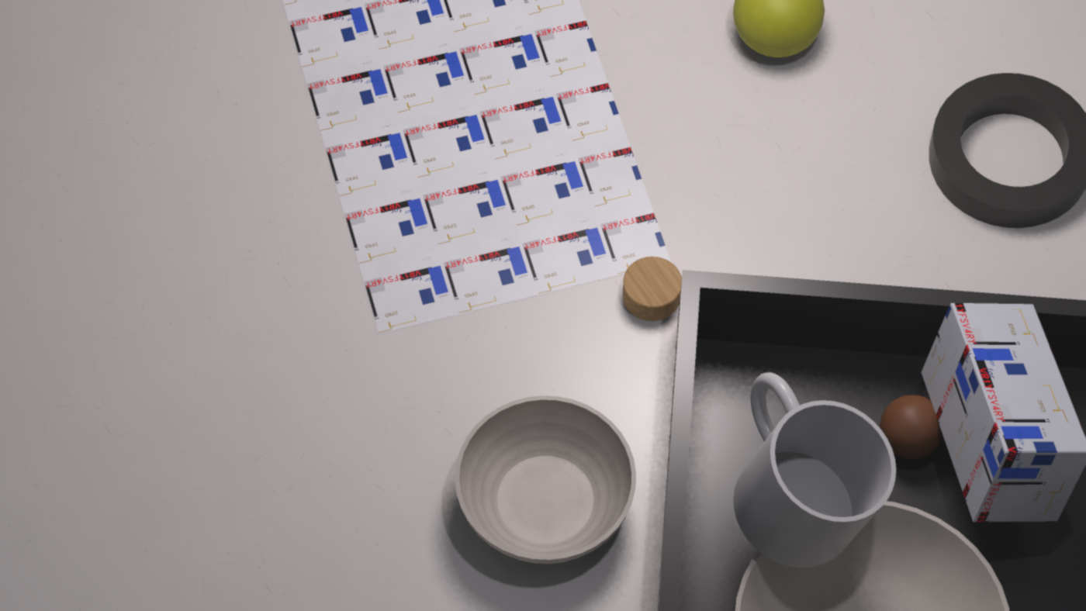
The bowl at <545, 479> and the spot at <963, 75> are 0.44 metres apart.
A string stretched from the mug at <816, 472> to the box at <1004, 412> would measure 0.13 metres.
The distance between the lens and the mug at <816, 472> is 1.77 metres.
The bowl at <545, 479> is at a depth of 1.82 metres.
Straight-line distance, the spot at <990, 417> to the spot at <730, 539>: 0.20 metres.
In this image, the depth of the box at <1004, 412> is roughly 1.72 metres.
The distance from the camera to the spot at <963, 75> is 1.98 metres.
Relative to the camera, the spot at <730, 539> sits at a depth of 1.80 metres.
